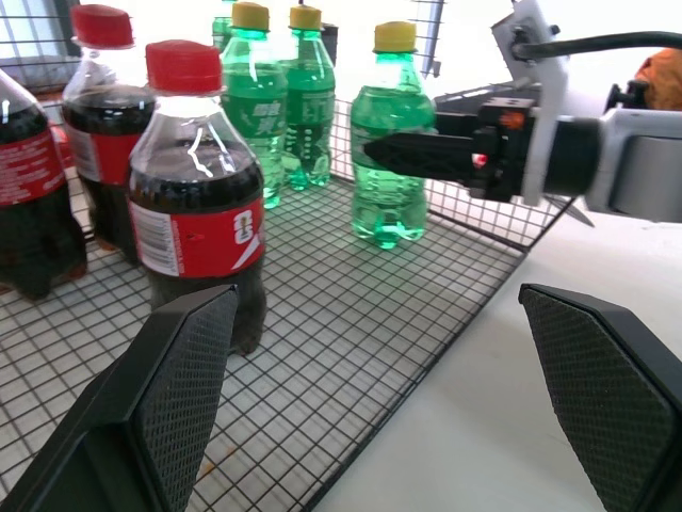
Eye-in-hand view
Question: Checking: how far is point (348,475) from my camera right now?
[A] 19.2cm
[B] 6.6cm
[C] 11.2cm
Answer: A

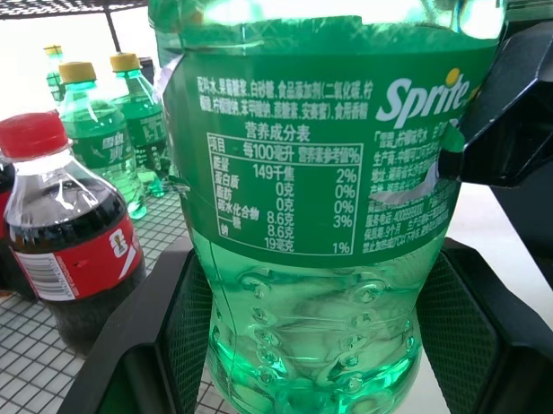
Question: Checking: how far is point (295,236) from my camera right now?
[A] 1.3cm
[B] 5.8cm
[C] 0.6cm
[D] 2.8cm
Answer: B

